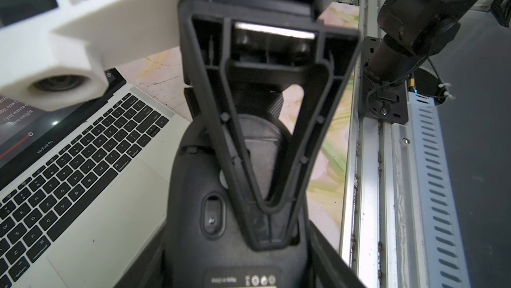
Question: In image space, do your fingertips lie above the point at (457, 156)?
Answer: No.

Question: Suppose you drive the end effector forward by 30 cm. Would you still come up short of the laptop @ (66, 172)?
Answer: No

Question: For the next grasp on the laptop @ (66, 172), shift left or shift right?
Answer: Left, that's it.

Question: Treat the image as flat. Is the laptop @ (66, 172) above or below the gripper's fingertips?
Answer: In the image, the laptop @ (66, 172) is above the gripper's fingertips.

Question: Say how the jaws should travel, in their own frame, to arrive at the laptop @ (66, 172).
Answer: It's 23.8 cm left, 9.4 cm down and 15.0 cm forward in the gripper's frame.

